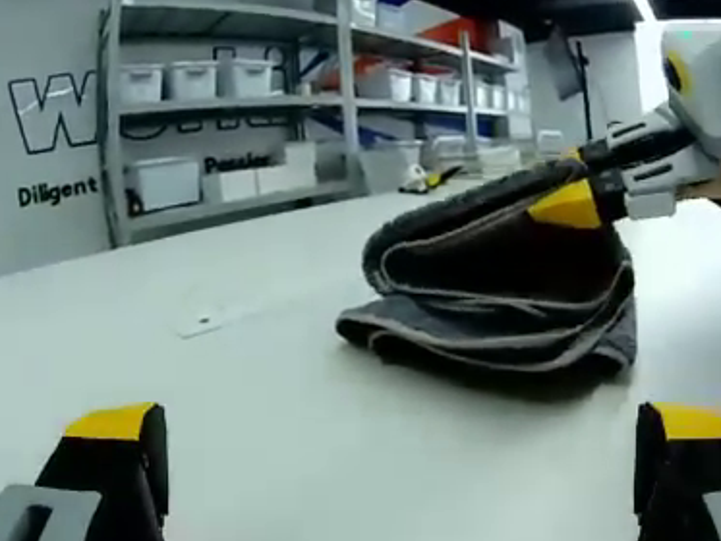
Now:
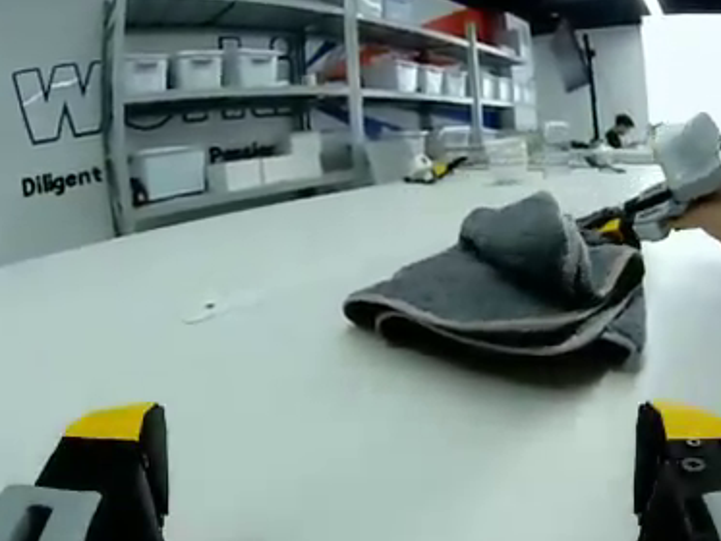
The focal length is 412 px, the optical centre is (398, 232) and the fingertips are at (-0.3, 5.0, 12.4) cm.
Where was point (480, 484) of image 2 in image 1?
[473, 497]
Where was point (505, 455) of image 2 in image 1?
[501, 466]
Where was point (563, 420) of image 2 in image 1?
[556, 434]
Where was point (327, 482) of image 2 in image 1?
[322, 495]
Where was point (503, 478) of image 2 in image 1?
[496, 492]
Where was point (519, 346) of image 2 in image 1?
[512, 363]
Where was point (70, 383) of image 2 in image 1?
[68, 395]
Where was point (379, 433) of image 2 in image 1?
[373, 449]
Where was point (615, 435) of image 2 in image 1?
[609, 447]
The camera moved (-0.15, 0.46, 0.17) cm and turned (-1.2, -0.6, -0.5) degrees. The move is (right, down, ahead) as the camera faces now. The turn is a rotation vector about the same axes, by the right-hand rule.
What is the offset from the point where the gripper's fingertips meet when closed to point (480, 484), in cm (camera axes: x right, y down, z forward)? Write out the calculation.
Match in image 1: (473, 497)
Lens distortion: too large to triangulate
Depth ≈ 14.5 cm
Right of the camera ≈ 3.4 cm
Down from the camera ≈ 10.4 cm
From the fingertips = (right, down, depth) - fingertips = (3.4, 10.4, 14.5) - (-0.3, 5.0, 12.4) = (3.7, 5.4, 2.1) cm
If I closed now, would that point be between the fingertips? no
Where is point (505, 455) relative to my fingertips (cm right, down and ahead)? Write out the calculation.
Match in image 1: (501, 466)
Lens distortion: too large to triangulate
Depth ≈ 16.0 cm
Right of the camera ≈ 4.8 cm
Down from the camera ≈ 9.9 cm
From the fingertips = (right, down, depth) - fingertips = (4.8, 9.9, 16.0) - (-0.3, 5.0, 12.4) = (5.1, 4.9, 3.6) cm
If I closed now, would that point be between the fingertips? no
